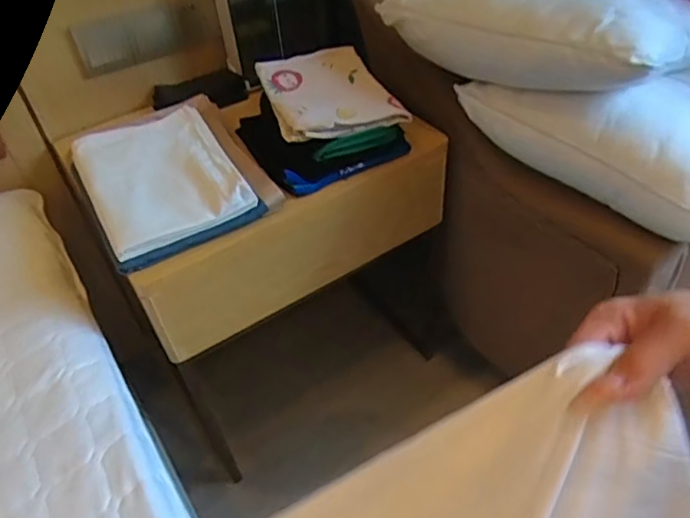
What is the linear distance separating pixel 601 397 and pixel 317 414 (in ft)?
3.348

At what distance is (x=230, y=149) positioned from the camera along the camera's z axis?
915 mm

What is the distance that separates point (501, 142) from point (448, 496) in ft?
2.313

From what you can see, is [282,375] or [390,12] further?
[282,375]

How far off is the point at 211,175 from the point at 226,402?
0.586 meters

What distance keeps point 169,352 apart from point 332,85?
496 millimetres

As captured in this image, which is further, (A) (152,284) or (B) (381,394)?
(B) (381,394)

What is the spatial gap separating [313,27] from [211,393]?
0.777 m

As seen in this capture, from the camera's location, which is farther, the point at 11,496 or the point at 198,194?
the point at 198,194

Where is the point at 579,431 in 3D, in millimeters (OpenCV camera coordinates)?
(116, 85, 284)

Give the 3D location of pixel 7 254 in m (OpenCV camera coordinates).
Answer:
(-0.509, -0.008, 0.865)

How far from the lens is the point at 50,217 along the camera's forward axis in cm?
110.1

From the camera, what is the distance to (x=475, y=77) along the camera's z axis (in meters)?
0.912

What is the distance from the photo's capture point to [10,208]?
0.960 metres

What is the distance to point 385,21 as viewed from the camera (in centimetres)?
94.5

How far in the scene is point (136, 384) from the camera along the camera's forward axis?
120.2 cm

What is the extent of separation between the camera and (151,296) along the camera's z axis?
2.614ft

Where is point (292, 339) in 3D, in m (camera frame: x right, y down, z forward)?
(-0.111, 0.171, 1.212)

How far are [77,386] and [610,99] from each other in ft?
2.653

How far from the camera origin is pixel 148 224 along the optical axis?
77.8cm

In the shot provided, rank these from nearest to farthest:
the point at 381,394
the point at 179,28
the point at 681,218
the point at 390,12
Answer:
the point at 681,218 → the point at 390,12 → the point at 179,28 → the point at 381,394

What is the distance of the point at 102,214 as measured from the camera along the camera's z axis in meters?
0.819

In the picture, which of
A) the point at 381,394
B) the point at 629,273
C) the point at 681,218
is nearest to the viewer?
the point at 681,218
